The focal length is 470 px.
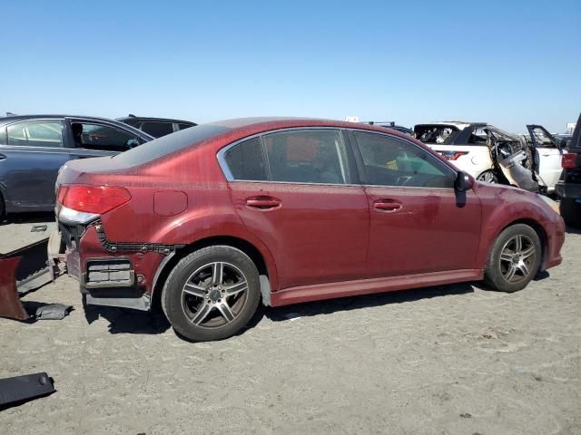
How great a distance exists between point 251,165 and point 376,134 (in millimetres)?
1163

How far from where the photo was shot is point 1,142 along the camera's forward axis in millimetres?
6750

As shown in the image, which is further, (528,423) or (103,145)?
(103,145)

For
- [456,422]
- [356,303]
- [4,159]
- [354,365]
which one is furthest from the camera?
[4,159]

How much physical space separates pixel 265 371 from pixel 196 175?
1.42 m

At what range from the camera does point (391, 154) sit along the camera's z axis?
160 inches

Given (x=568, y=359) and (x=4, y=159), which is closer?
(x=568, y=359)

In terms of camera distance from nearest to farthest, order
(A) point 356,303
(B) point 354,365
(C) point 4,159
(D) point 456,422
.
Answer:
(D) point 456,422 < (B) point 354,365 < (A) point 356,303 < (C) point 4,159

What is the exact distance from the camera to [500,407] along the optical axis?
274 centimetres

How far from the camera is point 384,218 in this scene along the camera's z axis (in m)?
3.83

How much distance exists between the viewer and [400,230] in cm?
391

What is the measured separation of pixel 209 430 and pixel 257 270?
128 centimetres

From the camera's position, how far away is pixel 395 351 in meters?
3.40

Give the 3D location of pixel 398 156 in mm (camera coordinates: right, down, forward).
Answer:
(930, -530, 4074)

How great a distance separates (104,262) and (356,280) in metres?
1.94

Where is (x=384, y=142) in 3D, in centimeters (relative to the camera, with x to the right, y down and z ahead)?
(80, -64, 402)

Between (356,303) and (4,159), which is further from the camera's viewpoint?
(4,159)

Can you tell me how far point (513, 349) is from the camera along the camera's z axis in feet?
11.3

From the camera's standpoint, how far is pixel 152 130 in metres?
12.1

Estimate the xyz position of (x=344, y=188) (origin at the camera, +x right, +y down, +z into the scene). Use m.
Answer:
(0.43, -0.23, 3.74)

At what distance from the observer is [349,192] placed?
147 inches

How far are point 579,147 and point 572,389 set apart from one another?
5501mm

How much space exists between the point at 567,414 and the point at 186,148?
2.95 metres
